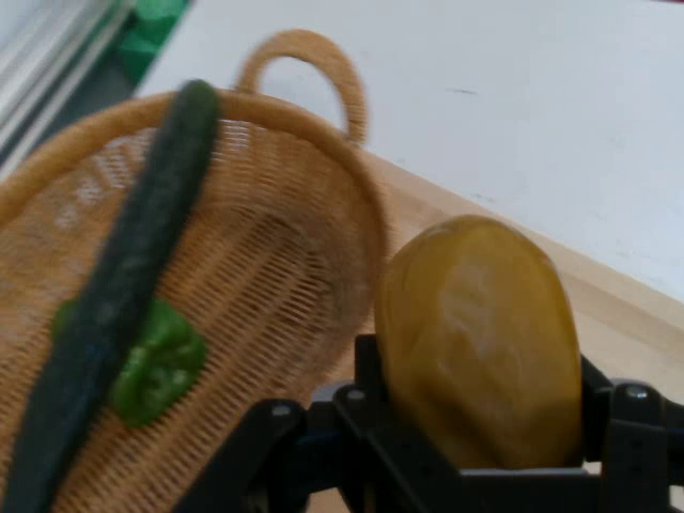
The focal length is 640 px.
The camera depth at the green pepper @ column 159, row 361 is 378 mm.
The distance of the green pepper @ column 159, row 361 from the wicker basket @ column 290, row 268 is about 119 mm.
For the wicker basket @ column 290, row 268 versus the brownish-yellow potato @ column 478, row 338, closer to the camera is the brownish-yellow potato.
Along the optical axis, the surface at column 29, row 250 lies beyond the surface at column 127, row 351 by 112 mm.
